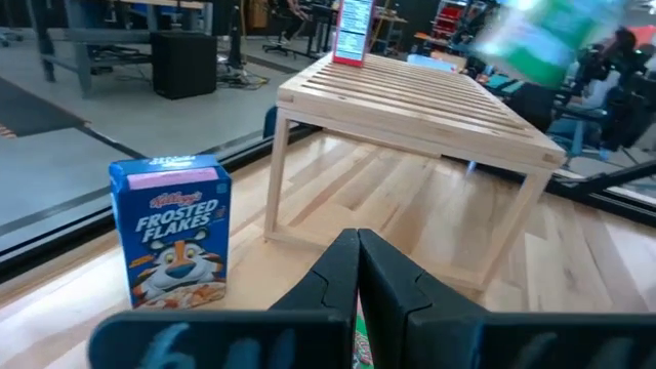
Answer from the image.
Work out how far point 26,77 is from the camera's viewpoint. No need to be exact. Write numbers in words.
Answer: Three thousand eighteen millimetres.
Estimate how far from the lens point 495,287 is. No need to be exact. Write numbers in words.
Answer: Three hundred sixty-eight millimetres.
Is point 71,133 in excess of 920 millimetres from the lens? Reply YES or NO.
Answer: YES.
From where the camera stands, is point 541,177 or point 31,68 closer?
Answer: Point 541,177.
Find the depth of point 427,127. No need to be exact. Write numbers in words.
Answer: Two hundred eighty-two millimetres.
